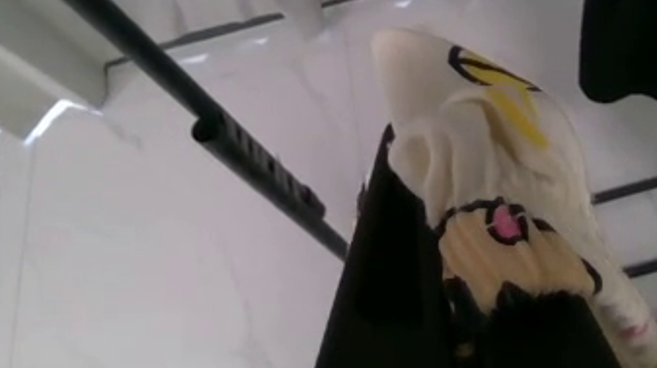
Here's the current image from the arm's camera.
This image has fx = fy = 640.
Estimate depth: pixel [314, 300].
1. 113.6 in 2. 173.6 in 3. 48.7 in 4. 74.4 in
3
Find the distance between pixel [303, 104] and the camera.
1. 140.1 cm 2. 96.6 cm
1
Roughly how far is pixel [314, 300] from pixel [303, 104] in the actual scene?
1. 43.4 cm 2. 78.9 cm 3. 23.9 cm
1
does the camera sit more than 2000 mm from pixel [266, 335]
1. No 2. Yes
1
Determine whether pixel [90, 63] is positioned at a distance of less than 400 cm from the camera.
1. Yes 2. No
1
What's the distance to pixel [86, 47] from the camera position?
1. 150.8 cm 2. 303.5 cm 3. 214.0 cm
1
